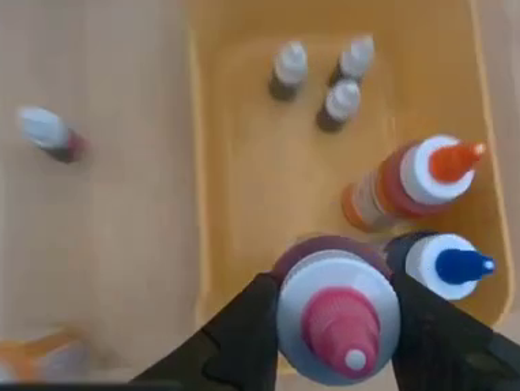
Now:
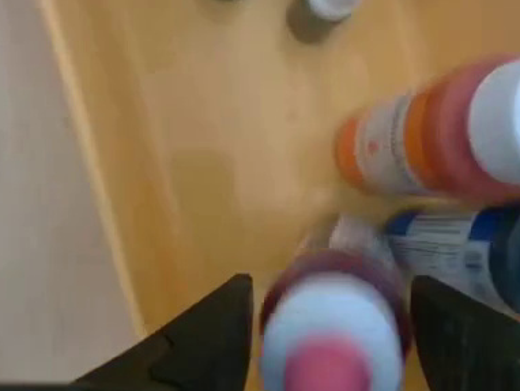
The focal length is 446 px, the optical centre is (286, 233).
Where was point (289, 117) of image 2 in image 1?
[312, 179]
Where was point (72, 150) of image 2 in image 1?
[179, 194]
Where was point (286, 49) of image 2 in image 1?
[312, 138]
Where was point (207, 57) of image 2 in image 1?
[263, 142]
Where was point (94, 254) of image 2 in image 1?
[186, 258]
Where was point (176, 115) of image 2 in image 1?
[243, 175]
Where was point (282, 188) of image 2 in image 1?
[307, 223]
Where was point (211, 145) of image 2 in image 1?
[263, 194]
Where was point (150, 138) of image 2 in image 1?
[226, 188]
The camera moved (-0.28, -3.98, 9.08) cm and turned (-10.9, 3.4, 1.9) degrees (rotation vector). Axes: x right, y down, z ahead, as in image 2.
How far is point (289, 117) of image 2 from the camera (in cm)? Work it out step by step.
In image 1: (312, 179)
Lens distortion: small
With the camera's turn undone = (312, 179) rotated by (10.9, -3.4, -1.9) degrees = (283, 89)
Shift in y = 89 - 117 = -28 px
Pixels from centre = 89 - 233 = -144 px
Depth = (focal length * move down - pixels from centre * move ahead) / shift = (446 * (-3.98) - (-144) * 9.08) / (-28) = (-1775.08 - (-1307.52)) / (-28) = -467.56 / (-28) = 16.7 cm
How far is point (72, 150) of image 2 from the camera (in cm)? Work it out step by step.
In image 1: (179, 194)
Lens distortion: small
With the camera's turn undone = (179, 194) rotated by (10.9, -3.4, -1.9) degrees = (143, 109)
Shift in x = 143 - 72 = 71 px
Pixels from centre = 143 - 286 = -143 px
Depth = (focal length * move right - pixels from centre * move ahead) / shift = (446 * (-0.28) - (-143) * 9.08) / 71 = (-124.88 - (-1298.44)) / 71 = 1173.56 / 71 = 16.5 cm
